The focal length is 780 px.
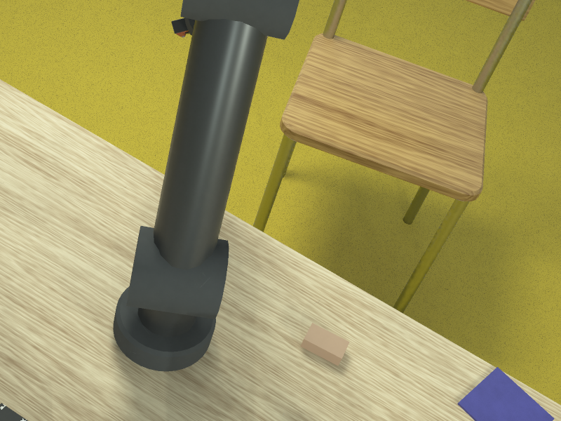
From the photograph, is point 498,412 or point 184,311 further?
point 498,412

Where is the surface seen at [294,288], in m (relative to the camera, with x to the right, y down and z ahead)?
(0.017, 0.096, 0.969)

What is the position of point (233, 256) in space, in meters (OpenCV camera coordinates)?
(-0.060, 0.058, 0.980)

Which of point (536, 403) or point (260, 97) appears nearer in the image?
point (536, 403)

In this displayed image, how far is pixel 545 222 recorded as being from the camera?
7.653ft

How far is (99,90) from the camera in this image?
223.0 centimetres

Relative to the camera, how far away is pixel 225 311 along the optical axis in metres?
0.916

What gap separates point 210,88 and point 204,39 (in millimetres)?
42

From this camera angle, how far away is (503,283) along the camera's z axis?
2.097 meters

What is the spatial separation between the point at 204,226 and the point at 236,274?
226mm

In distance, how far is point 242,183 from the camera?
2110mm

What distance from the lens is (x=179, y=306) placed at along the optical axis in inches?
30.59

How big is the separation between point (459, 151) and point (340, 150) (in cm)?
27.7

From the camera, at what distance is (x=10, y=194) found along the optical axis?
958 mm

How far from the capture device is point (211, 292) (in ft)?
2.527

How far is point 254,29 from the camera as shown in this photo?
2.150ft

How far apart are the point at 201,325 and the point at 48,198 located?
273 millimetres

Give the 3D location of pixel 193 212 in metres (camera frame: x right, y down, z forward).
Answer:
(-0.082, 0.002, 0.733)

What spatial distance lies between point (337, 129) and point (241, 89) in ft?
3.091

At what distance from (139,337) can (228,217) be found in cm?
25.4

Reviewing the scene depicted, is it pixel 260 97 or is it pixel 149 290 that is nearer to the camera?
pixel 149 290

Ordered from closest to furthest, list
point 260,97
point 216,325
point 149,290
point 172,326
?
point 149,290 → point 172,326 → point 216,325 → point 260,97

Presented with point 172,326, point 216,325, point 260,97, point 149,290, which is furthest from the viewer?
point 260,97
